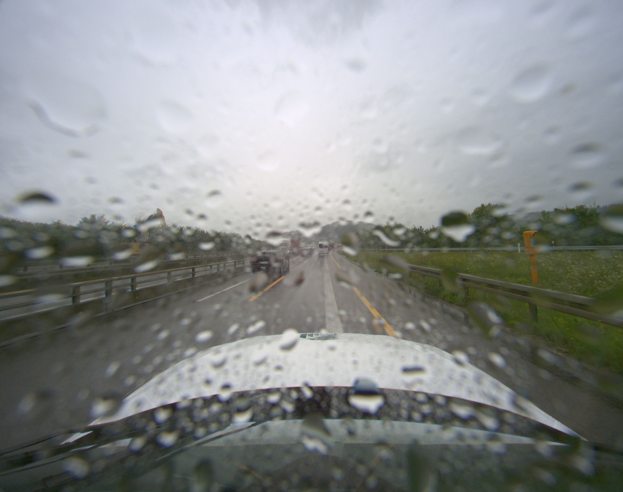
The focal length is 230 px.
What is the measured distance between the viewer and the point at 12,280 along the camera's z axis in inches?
373

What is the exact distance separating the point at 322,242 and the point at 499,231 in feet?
87.9

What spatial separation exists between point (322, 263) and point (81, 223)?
41.4 metres

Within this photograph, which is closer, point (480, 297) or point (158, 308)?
point (480, 297)

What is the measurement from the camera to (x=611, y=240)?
2292 centimetres

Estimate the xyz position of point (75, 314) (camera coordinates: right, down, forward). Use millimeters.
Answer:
(-5206, 1498, 5045)

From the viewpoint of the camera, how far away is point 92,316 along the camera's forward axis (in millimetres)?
5317

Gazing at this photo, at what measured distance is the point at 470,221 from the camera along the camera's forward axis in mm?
38267

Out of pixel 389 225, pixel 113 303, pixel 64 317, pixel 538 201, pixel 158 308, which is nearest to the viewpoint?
pixel 64 317

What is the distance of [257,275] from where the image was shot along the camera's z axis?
12965mm

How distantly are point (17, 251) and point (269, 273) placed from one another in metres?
36.1

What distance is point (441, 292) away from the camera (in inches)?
287

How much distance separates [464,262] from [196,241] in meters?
72.2

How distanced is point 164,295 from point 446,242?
45653 mm

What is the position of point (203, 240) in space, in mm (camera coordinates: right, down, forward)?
(-35162, -1423, 73206)

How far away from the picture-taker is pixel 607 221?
915 inches

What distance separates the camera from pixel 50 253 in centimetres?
3222

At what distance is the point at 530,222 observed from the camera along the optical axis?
30122 millimetres

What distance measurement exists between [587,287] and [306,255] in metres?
35.6

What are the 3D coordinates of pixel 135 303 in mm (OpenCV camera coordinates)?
(-4983, 1610, 6448)

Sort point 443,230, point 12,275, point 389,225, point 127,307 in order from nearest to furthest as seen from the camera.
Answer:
1. point 127,307
2. point 12,275
3. point 443,230
4. point 389,225

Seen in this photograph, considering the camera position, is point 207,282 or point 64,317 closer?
point 64,317

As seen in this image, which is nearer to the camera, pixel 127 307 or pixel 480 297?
pixel 480 297
